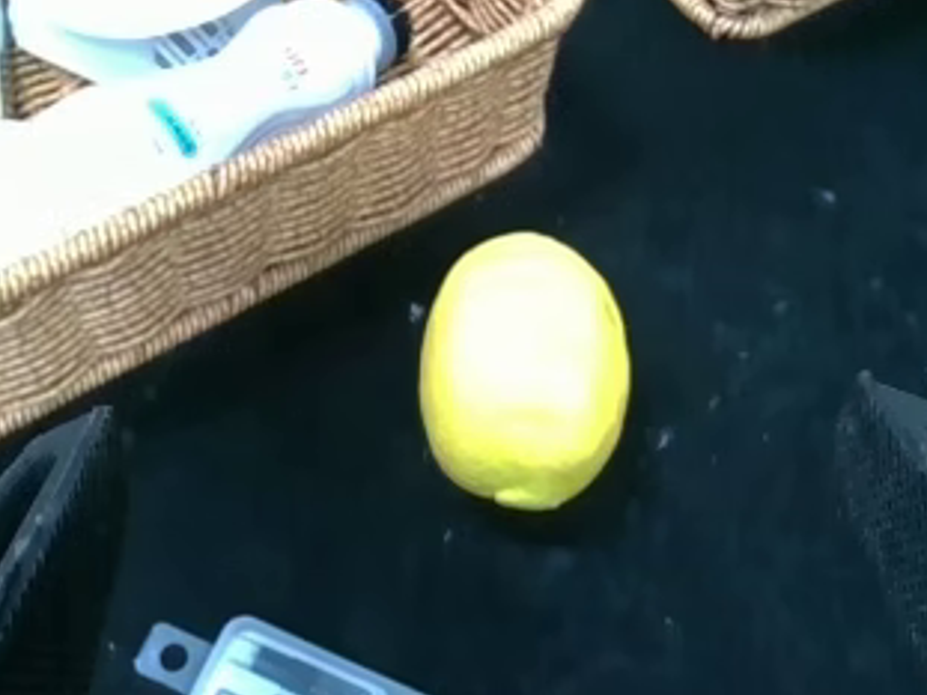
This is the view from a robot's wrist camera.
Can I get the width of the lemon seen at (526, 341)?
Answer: about 5.6 centimetres
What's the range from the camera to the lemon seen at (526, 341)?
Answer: about 25.8 centimetres
